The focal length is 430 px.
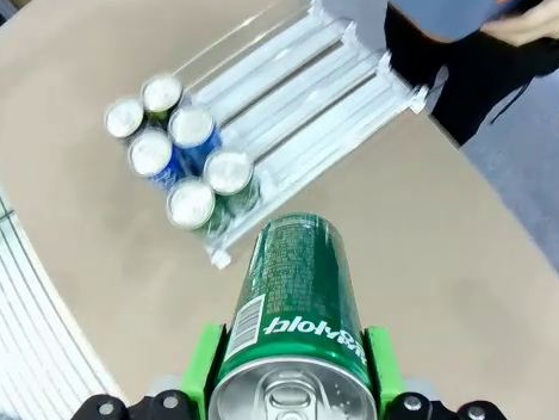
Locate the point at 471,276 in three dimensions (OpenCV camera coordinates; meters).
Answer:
(0.264, 0.089, 0.544)

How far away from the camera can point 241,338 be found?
12.6 centimetres

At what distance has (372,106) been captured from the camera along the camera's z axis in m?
0.601

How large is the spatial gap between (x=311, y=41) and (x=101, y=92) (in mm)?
345

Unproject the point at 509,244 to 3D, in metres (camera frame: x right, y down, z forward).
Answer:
(0.329, 0.046, 0.551)

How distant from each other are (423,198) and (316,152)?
0.163 meters

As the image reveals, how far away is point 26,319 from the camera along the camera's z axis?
0.695 metres

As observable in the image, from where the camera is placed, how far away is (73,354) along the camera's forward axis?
67.8 cm

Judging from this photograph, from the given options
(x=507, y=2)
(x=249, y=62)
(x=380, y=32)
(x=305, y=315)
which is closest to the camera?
(x=305, y=315)

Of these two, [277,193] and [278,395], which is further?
[277,193]

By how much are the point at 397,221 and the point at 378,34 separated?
4.423ft

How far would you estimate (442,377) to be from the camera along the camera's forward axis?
20.27 inches

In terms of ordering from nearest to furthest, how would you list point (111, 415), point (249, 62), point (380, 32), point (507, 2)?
point (111, 415), point (507, 2), point (249, 62), point (380, 32)

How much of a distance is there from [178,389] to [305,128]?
1.679 ft

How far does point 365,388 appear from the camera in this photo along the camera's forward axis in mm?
111

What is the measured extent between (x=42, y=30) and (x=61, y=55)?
0.315ft

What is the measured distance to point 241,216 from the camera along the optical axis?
553mm

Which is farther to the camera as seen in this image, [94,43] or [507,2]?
[94,43]

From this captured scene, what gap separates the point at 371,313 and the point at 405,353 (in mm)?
73

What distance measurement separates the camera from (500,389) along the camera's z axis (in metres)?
0.506

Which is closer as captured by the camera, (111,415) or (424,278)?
(111,415)

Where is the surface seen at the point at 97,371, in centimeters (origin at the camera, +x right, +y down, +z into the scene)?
(-32.3, 28.1, 67.0)

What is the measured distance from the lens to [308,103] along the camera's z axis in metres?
0.607
